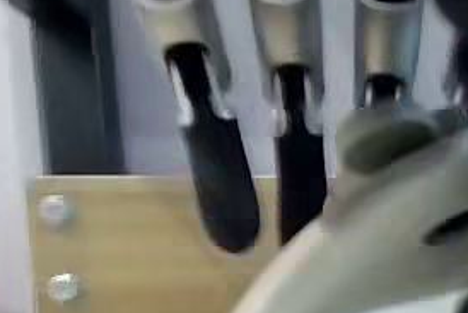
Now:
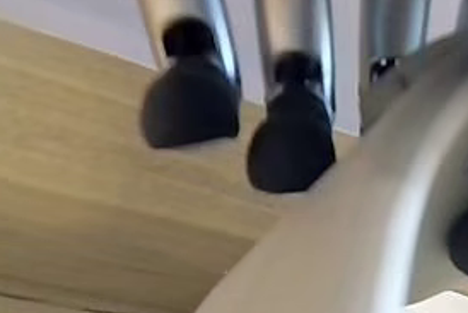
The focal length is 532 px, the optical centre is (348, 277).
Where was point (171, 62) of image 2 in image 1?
moved
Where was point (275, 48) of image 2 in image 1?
moved
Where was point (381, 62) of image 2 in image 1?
on the gripper
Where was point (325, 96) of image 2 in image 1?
on the gripper
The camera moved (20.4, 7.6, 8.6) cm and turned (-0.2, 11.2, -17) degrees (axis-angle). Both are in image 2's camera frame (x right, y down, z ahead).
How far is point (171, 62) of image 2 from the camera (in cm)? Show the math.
In image 1: it moved, so can't triangulate
Depth ≈ 11.2 cm
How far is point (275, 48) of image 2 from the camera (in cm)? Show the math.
In image 1: it moved, so can't triangulate
Depth ≈ 12.6 cm
